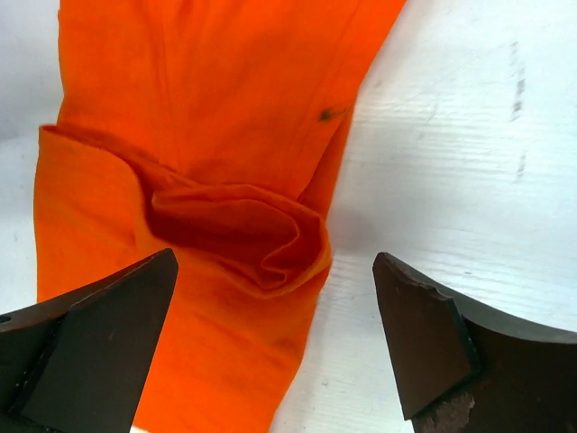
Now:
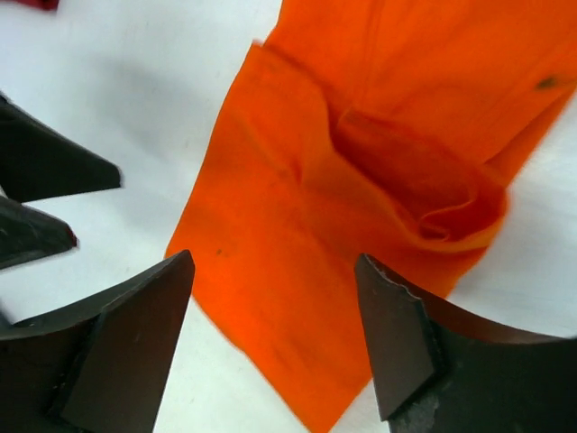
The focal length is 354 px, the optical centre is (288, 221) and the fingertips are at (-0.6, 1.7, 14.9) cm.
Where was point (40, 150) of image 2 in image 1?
out of view
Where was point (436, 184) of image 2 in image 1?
[268, 224]
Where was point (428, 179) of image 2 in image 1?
[257, 223]
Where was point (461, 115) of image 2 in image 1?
[268, 155]
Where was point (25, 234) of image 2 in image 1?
out of view
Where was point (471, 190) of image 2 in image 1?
[297, 224]
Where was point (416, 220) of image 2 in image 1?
[256, 268]
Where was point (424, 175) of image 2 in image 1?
[252, 220]
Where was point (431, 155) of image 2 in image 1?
[253, 199]
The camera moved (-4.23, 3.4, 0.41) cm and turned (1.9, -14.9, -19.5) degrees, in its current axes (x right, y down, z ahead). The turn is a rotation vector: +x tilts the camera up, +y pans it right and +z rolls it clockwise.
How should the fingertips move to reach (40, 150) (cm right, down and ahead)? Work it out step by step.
Same point in image 1: out of view, so can't triangulate
Depth ≈ 22.0 cm
Right of the camera ≈ -15.7 cm
Down from the camera ≈ -4.5 cm
Offset = (right, down, depth) − fingertips = (-15.7, -4.5, 22.0) − (-0.6, 1.7, 14.9) = (-15.1, -6.2, 7.1) cm
Between the fingers? no
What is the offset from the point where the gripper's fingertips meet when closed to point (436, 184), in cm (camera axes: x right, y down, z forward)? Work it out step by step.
Same point in image 1: (268, 224)
Lens distortion: small
Without the rotation = (268, 224) rotated by (-1.9, 14.9, 19.5) degrees = (357, 245)
Shift in x = 357 − 436 = -79 px
Pixels from centre = 357 − 288 = 69 px
Depth = (focal length × move right − pixels from centre × move ahead) / shift = (354 × (-4.23) − 69 × 0.41) / (-79) = (-1497.42 − 28.29) / (-79) = -1525.71 / (-79) = 19.3 cm
Right of the camera = (x − centre x) × depth / focal length = (436 − 288) × 19.3 / 354 = 8.1 cm
Down from the camera = (y − centre y) × depth / focal length = (184 − 221) × 19.3 / 354 = -2.0 cm
Offset = (right, down, depth) − fingertips = (8.1, -2.0, 19.3) − (-0.6, 1.7, 14.9) = (8.7, -3.7, 4.4) cm
Between the fingers? no
